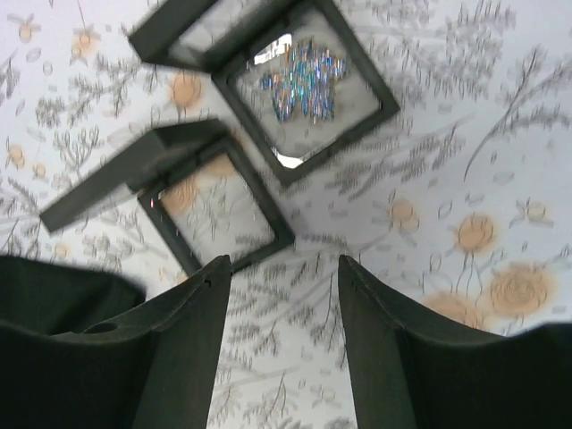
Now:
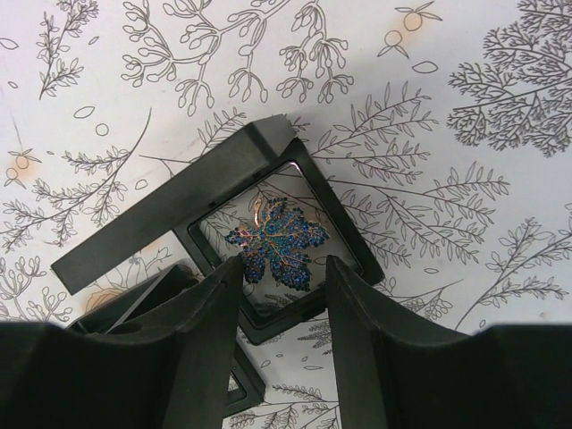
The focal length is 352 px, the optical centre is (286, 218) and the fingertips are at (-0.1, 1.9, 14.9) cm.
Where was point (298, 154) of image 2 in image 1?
[323, 2]
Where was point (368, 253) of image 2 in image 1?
[387, 91]
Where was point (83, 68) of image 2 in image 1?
out of view
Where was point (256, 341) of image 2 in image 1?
[287, 183]
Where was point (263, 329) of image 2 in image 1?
[292, 172]
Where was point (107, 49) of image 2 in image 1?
out of view
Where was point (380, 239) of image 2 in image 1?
[397, 83]
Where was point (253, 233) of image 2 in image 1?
[284, 75]
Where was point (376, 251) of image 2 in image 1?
[394, 94]
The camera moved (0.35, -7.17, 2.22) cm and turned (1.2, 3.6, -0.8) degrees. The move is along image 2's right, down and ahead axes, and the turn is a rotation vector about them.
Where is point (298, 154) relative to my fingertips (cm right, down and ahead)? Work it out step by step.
In image 1: (323, 2)
Lens distortion: small
With the camera's turn undone = (323, 2) rotated by (-1.2, -3.6, 0.8) degrees = (303, 13)
Disparity in y = 13 - 154 = -141 px
Pixels from centre = 13 - 218 = -205 px
Depth = (focal length * move down - pixels from centre * move ahead) / disparity = (352 * (-7.17) - (-205) * 2.22) / (-141) = (-2523.84 - (-455.1)) / (-141) = -2068.74 / (-141) = 14.7 cm
Right of the camera = (x - centre x) * depth / focal length = (298 - 286) * 14.7 / 352 = 0.5 cm
Down from the camera = (y - centre y) * depth / focal length = (154 - 218) * 14.7 / 352 = -2.7 cm
Offset = (right, down, depth) - fingertips = (0.5, -2.7, 14.7) - (-0.1, 1.9, 14.9) = (0.6, -4.6, -0.2) cm
Between the fingers? no
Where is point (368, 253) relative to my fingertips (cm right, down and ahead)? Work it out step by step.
In image 1: (387, 91)
Lens distortion: small
With the camera's turn undone = (387, 91) rotated by (-1.2, -3.6, 0.8) degrees = (364, 102)
Disparity in y = 102 - 253 = -151 px
Pixels from centre = 102 - 218 = -116 px
Depth = (focal length * move down - pixels from centre * move ahead) / disparity = (352 * (-7.17) - (-116) * 2.22) / (-151) = (-2523.84 - (-257.52)) / (-151) = -2266.32 / (-151) = 15.0 cm
Right of the camera = (x - centre x) * depth / focal length = (368 - 286) * 15.0 / 352 = 3.5 cm
Down from the camera = (y - centre y) * depth / focal length = (253 - 218) * 15.0 / 352 = 1.5 cm
Offset = (right, down, depth) - fingertips = (3.5, 1.5, 15.0) - (-0.1, 1.9, 14.9) = (3.6, -0.4, 0.1) cm
Between the fingers? maybe
